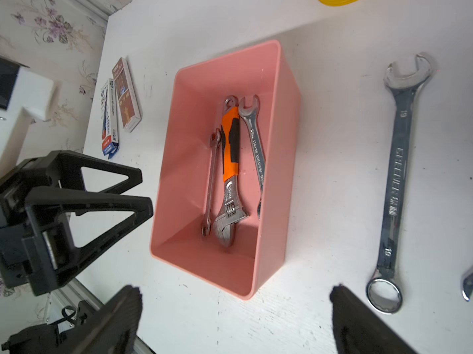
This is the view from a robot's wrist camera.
- Would the gripper still be short of the small thin wrench near (215,136) after advancing 200 millimeters in the direction it points?
(a) Yes (b) No
- (a) Yes
- Gripper needs to go left or right to reach the small thin wrench near (215,136)?
(a) left (b) right
- (a) left
